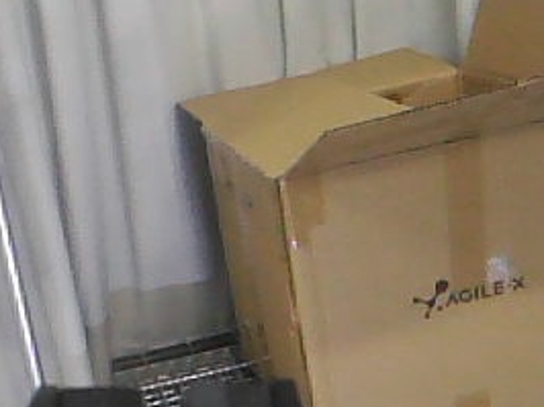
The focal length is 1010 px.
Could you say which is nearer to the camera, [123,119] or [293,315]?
[293,315]

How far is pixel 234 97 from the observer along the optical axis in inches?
75.64

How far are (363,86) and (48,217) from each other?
24.56 inches

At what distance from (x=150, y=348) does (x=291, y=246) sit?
831 millimetres

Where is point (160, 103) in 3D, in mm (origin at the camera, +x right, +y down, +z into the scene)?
(-217, -197, 1970)

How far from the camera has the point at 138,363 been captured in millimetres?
2060

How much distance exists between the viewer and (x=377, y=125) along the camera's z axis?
1211 millimetres

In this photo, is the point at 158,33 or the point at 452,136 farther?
the point at 158,33

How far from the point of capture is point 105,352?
6.603 feet

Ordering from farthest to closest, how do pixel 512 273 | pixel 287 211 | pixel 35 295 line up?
pixel 35 295
pixel 512 273
pixel 287 211

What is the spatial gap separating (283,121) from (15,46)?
0.518 m

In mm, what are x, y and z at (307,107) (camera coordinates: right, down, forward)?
(57, -153, 1624)

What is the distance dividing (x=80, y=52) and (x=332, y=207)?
71.7 cm

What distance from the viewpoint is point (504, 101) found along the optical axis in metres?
1.265

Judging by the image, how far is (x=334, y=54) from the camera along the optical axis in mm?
2047

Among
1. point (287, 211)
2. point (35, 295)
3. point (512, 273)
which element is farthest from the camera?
point (35, 295)

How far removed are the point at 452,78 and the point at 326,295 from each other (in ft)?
2.078

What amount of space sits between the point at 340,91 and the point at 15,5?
1.929ft

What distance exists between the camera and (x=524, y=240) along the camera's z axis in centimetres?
146.8

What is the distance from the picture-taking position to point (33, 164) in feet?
5.917

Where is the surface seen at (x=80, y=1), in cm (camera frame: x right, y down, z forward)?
(-35.3, -37.6, 185.2)

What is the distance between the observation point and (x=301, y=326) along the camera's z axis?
1.413m
